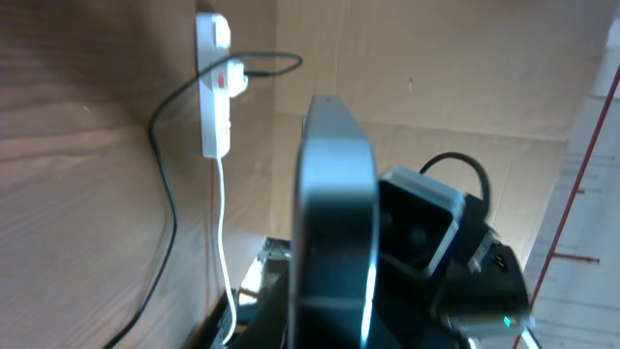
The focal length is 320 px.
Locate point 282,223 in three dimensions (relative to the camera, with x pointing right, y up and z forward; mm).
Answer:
(-96, -153, 999)

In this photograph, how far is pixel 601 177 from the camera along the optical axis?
108.10 inches

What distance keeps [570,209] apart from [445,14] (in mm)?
3022

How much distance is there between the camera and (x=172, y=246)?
430 millimetres

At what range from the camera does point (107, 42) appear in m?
0.278

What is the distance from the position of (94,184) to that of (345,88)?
664 mm

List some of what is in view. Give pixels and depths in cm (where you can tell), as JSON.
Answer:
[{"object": "phone", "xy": [334, 223]}, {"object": "white plug adapter", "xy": [233, 78], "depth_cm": 43.8}, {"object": "socket", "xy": [213, 97], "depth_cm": 45.1}, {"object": "black cable", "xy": [173, 214]}]

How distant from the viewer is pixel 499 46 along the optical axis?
29.38 inches

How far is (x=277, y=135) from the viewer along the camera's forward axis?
0.906 m

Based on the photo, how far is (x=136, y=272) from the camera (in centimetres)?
35.7

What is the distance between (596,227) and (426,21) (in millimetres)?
3248

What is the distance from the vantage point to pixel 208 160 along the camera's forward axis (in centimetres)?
51.3

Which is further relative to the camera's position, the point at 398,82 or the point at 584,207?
the point at 584,207

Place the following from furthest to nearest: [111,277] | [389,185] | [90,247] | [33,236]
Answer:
[111,277]
[90,247]
[33,236]
[389,185]

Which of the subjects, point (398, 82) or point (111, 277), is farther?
point (398, 82)

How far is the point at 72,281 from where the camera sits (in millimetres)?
270

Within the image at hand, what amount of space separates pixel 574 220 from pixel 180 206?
141.49 inches

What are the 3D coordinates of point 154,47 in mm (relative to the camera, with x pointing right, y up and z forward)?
(-174, 140, 343)
